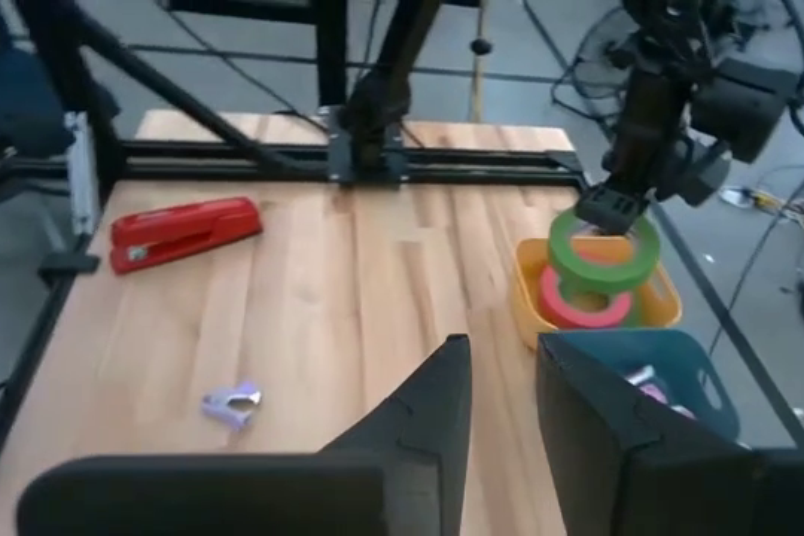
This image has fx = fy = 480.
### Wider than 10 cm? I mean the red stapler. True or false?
false

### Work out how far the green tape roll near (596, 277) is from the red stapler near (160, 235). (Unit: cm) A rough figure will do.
53

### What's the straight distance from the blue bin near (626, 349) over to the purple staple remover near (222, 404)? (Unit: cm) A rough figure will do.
46

